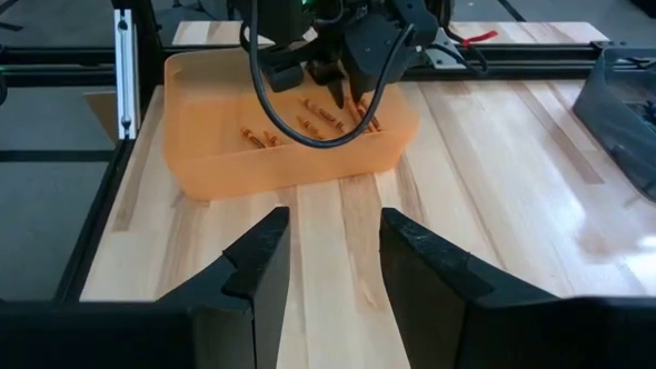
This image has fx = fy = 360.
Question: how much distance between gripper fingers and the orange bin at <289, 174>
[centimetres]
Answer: The gap from the gripper tips to the orange bin at <289, 174> is around 26.3 cm.

